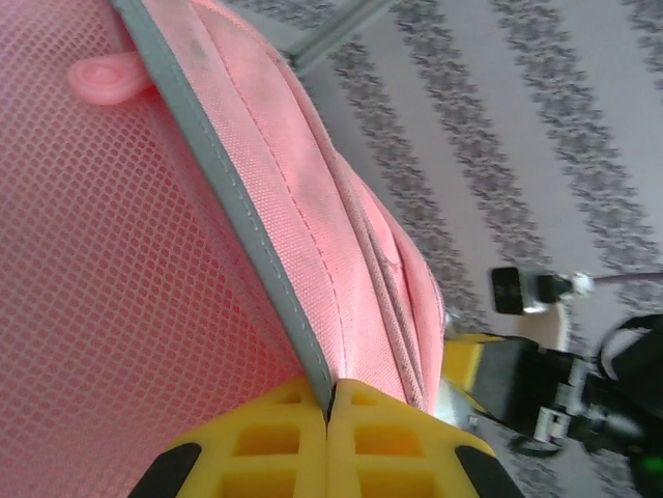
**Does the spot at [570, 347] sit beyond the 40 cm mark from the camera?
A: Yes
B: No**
A

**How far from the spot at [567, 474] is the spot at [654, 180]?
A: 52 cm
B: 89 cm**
A

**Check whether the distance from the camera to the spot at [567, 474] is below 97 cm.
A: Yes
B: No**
A

